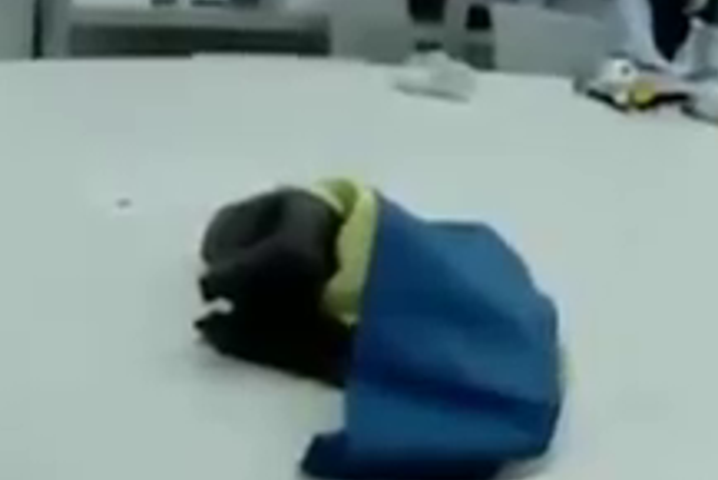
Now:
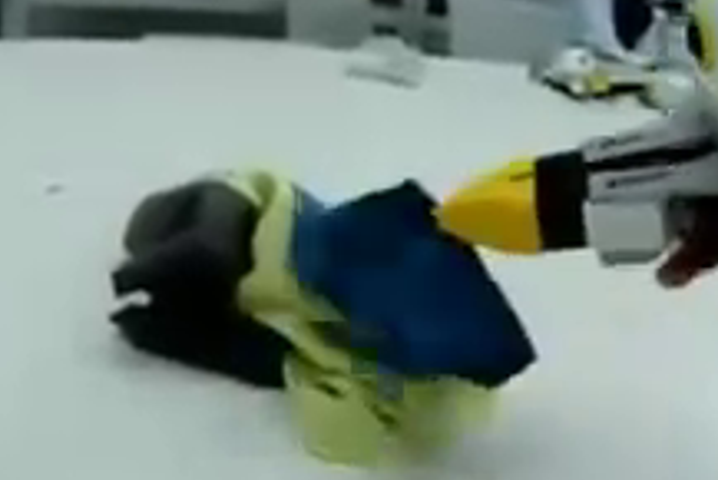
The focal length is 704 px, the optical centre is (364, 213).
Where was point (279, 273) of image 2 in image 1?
[362, 276]
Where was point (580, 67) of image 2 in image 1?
[623, 78]
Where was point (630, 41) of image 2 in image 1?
[669, 51]
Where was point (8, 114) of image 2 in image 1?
[67, 131]
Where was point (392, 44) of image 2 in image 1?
[438, 59]
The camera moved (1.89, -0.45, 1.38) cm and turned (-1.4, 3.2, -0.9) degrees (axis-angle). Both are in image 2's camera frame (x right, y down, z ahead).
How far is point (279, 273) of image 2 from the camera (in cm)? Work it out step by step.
In image 1: (362, 276)
Lens distortion: small
Without the rotation = (362, 276) rotated by (1.4, -3.2, 0.9) degrees = (322, 258)
Disparity in x = 322 - 279 = 43 px
Pixels from centre = 322 - 364 = -42 px
Depth = (focal length · move right - pixels from centre · move ahead) / disparity = (704 · 1.89 - (-42) · 1.38) / 43 = (1330.56 - (-57.96)) / 43 = 1388.52 / 43 = 32.3 cm
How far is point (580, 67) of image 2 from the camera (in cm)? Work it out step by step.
In image 1: (623, 78)
Lens distortion: too large to triangulate
Depth ≈ 131.2 cm
